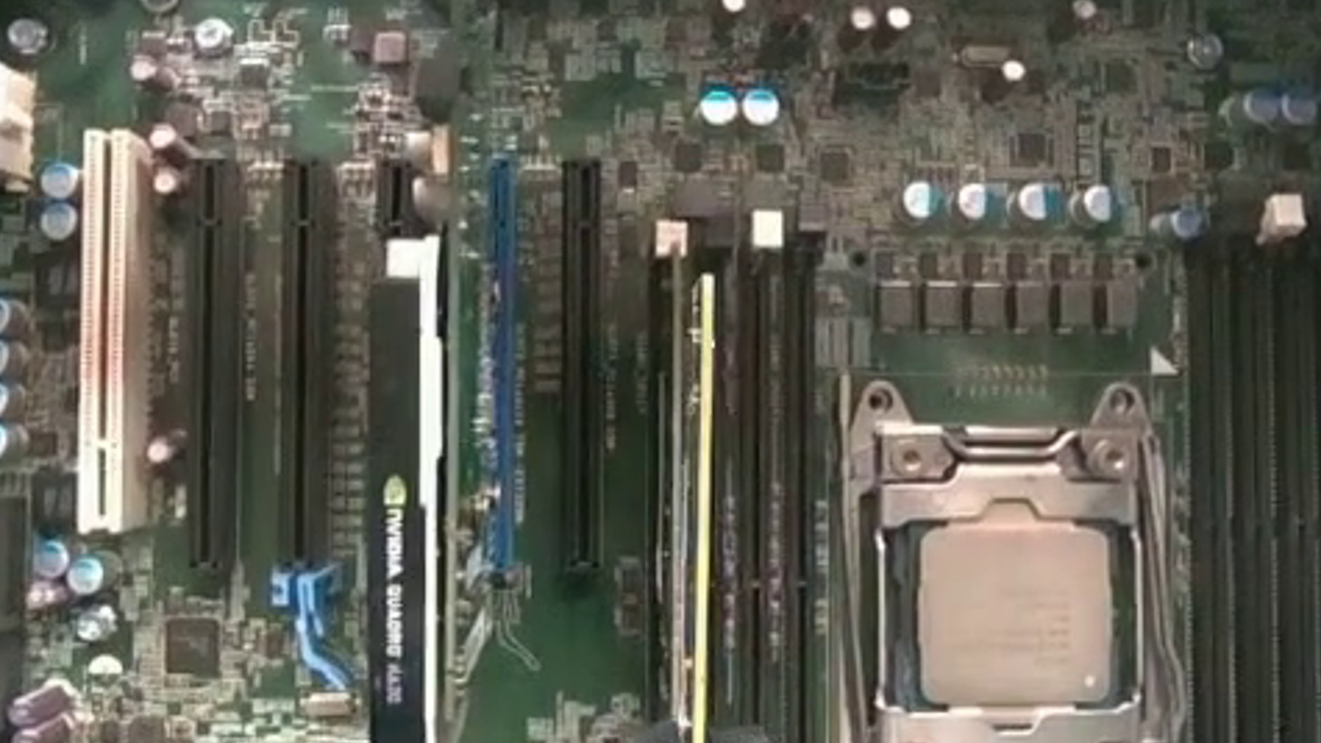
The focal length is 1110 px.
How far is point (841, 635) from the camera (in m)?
0.247
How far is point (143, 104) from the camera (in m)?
0.247
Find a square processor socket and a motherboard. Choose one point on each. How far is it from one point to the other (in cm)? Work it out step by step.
Square processor socket: pixel (1010, 599), depth ≈ 24.3 cm
Motherboard: pixel (510, 377), depth ≈ 24.2 cm
Offset across the image ≈ 12.1 cm
Depth offset = 24.3 − 24.2 = 0.1 cm
Total distance = √(offset across the image² + depth offset²) = √(12.1² + 0.1²) = 12.1 cm
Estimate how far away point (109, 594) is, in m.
0.244
